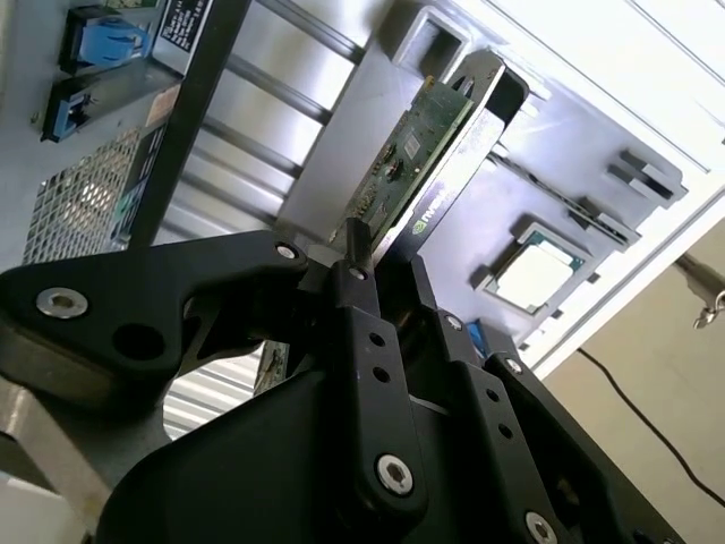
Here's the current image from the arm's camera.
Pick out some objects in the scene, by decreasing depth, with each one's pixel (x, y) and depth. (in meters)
- metal clip: [707, 315], 0.469 m
- metal server chassis: [386, 423], 0.070 m

